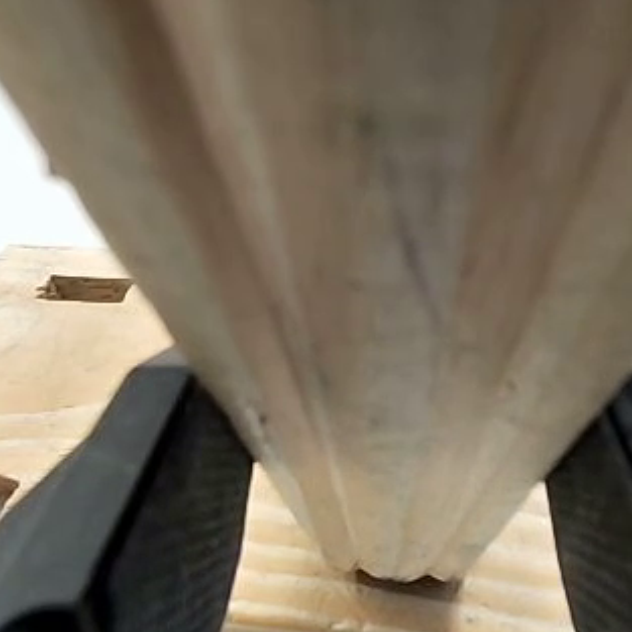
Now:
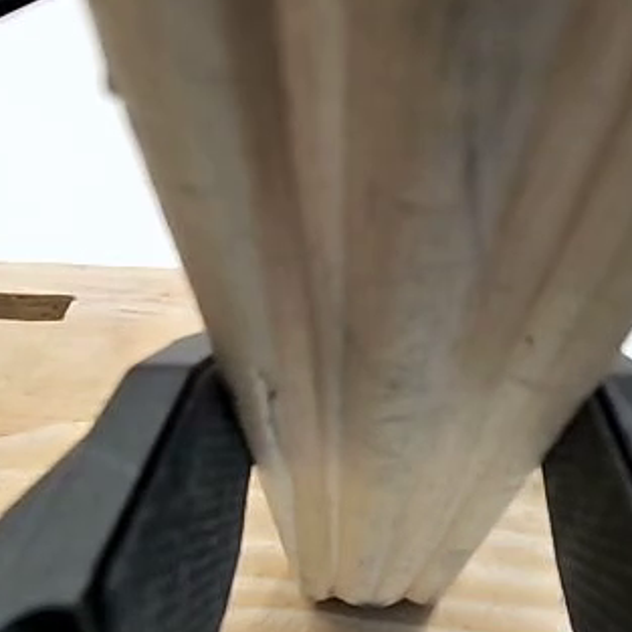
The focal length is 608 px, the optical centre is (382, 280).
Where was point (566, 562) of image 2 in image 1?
on the gripper
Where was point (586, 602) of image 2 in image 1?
on the gripper
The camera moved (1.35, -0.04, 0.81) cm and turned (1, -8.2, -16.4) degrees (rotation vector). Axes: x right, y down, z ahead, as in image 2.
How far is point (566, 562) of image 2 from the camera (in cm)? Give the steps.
In image 1: it moves with the camera, so can't triangulate
Estimated depth ≈ 7.7 cm
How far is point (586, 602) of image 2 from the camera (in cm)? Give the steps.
In image 1: it moves with the camera, so can't triangulate
Estimated depth ≈ 7.2 cm
